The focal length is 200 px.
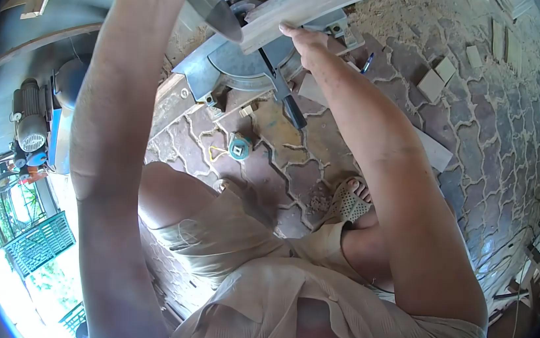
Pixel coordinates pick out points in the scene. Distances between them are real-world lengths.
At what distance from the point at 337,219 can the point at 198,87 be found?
1.752 feet

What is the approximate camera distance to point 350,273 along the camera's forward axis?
0.280 m

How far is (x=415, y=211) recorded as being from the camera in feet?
0.526

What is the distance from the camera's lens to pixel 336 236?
34.6 cm

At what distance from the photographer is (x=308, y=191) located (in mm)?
622

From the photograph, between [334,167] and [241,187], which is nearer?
[334,167]

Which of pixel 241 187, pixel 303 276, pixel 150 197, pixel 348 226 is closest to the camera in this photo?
pixel 303 276

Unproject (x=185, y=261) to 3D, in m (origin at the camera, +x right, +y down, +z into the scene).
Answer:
(-0.170, 0.187, 0.352)

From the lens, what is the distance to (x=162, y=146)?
29.53 inches

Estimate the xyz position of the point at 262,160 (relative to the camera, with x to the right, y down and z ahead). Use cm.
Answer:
(-2.3, -2.7, 63.2)

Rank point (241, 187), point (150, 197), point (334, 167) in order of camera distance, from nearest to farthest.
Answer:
point (150, 197)
point (334, 167)
point (241, 187)

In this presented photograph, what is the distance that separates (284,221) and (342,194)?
22.6 cm

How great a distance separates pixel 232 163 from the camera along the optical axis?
0.666 metres

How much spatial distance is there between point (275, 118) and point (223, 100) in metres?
0.171

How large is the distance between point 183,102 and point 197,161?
243 millimetres

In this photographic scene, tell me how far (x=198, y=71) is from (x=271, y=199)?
45.7 centimetres

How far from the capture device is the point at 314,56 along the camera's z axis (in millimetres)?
315

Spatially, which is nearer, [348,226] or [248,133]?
[348,226]

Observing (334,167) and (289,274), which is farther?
(334,167)

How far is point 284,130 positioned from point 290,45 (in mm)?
251

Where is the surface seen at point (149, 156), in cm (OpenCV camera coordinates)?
(-53.7, -5.0, 78.9)

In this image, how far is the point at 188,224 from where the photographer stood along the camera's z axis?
1.078ft

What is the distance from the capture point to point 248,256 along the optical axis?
40.4 cm
